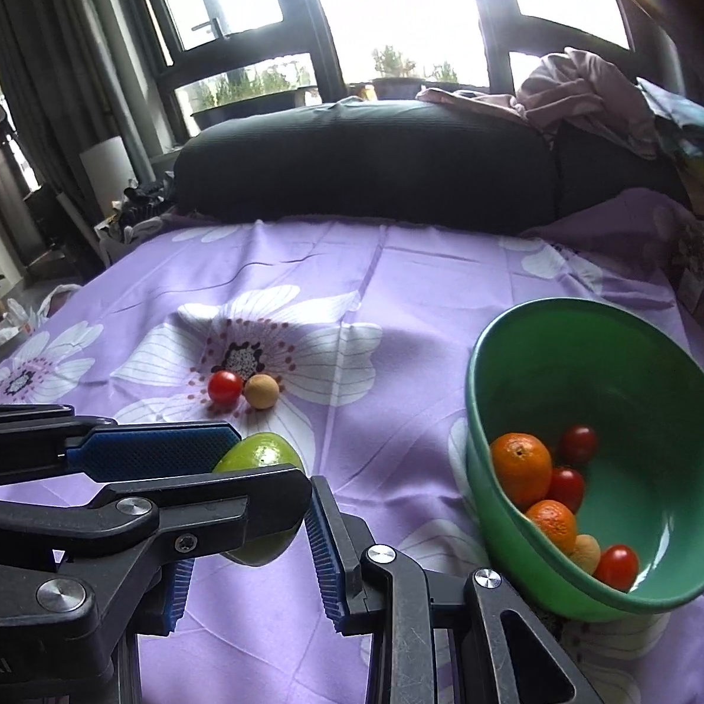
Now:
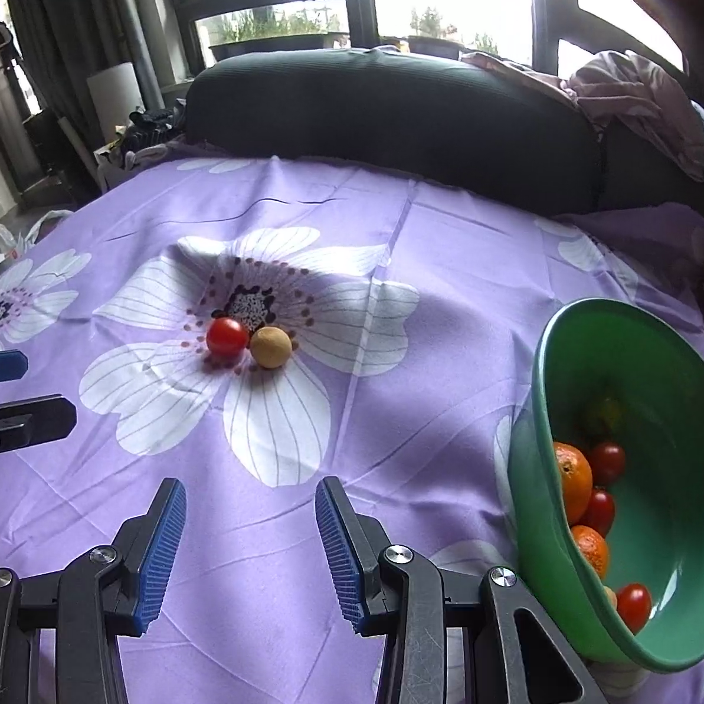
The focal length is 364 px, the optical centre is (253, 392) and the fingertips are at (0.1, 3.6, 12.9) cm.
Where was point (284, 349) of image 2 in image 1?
[273, 392]
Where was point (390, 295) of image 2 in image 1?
[358, 335]
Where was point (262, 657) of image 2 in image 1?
[264, 635]
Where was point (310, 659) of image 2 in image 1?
[306, 636]
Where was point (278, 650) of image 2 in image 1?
[278, 629]
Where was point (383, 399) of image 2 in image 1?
[356, 422]
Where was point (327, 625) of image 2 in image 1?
[319, 606]
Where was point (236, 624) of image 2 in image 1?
[241, 609]
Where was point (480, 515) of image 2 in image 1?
[440, 500]
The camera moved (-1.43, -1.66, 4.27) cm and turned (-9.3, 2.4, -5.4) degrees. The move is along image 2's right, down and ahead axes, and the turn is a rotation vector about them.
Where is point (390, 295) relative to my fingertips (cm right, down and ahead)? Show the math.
Same point in image 1: (358, 335)
Lens distortion: too large to triangulate
Estimated depth ~ 21.9 cm
Right of the camera ~ 8.9 cm
Down from the camera ~ -6.3 cm
Offset = (right, down, depth) - fingertips = (8.9, -6.3, 21.9) - (0.1, 3.6, 12.9) = (8.8, -9.9, 9.0) cm
Between the fingers? no
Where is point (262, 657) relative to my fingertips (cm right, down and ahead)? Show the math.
Same point in image 1: (264, 635)
Lens distortion: too large to triangulate
Estimated depth ~ 12.0 cm
Right of the camera ~ 0.3 cm
Down from the camera ~ 10.8 cm
Offset = (right, down, depth) - fingertips = (0.3, 10.8, 12.0) - (0.1, 3.6, 12.9) = (0.2, 7.2, -0.9) cm
Between the fingers? no
